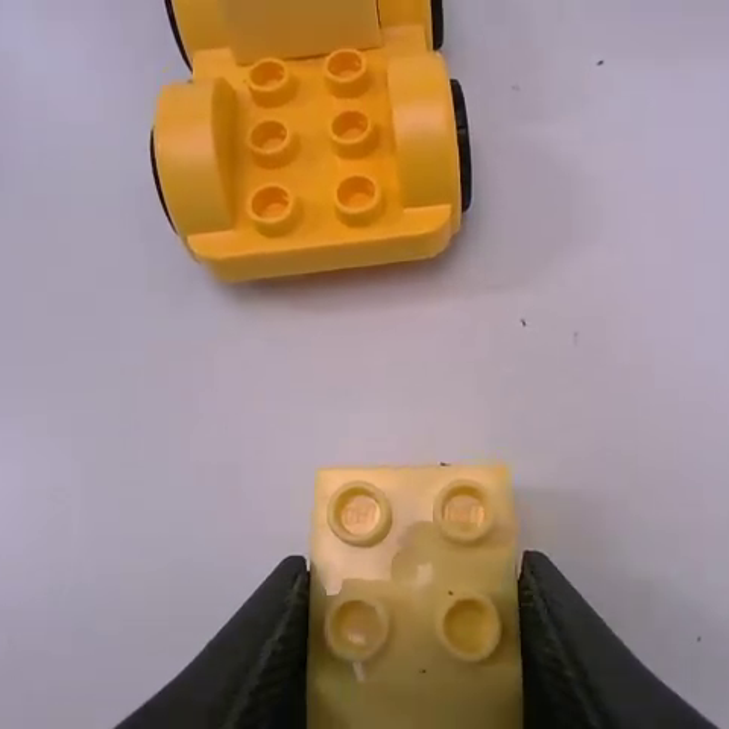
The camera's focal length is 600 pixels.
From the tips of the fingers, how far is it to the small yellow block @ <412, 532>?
The gap between the jaw tips and the small yellow block @ <412, 532> is about 1 centimetre.
